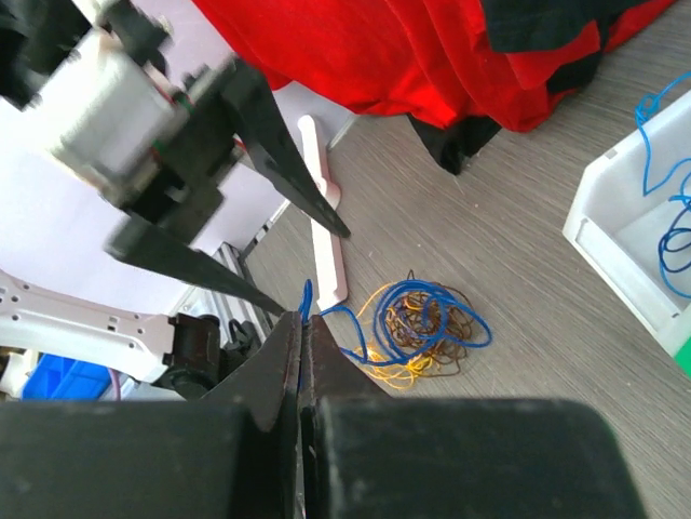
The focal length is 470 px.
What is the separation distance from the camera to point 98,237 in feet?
2.38

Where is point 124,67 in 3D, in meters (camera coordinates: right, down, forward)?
(-0.073, -0.063, 0.149)

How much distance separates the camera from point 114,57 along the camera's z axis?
147mm

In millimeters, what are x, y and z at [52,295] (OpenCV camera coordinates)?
(-292, 36, 442)

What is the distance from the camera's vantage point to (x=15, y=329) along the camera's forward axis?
40.9 cm

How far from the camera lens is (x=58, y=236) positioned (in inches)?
27.41

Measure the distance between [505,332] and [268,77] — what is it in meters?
0.47

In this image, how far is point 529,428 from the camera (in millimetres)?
34

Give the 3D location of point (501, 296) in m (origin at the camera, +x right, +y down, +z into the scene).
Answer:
(0.140, 0.034, 0.431)

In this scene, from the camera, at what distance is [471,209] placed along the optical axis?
496mm

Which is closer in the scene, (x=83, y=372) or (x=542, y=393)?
(x=542, y=393)

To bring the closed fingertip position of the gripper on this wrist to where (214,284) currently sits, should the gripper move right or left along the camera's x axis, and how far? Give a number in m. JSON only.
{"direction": "left", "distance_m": 0.056}

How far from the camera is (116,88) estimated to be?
150mm

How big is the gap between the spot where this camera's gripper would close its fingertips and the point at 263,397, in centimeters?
7.0

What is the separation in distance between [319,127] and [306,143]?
38mm

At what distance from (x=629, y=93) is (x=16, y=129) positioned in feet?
2.36

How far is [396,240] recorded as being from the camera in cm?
54.8

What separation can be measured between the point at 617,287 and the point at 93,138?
1.102 ft

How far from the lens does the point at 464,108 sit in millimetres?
506

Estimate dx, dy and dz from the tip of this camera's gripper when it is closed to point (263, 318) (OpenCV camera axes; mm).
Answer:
(-108, 68, 541)

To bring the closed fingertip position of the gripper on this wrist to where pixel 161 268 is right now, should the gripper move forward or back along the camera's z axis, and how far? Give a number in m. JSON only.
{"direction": "forward", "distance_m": 0.073}

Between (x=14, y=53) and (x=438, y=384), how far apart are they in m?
0.40

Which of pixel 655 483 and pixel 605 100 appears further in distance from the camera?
pixel 605 100

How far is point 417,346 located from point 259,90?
12.08 inches

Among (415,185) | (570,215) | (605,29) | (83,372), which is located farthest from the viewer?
(83,372)

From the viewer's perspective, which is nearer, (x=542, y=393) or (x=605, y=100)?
(x=542, y=393)

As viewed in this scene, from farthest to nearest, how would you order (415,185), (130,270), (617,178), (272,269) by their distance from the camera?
(130,270)
(272,269)
(415,185)
(617,178)
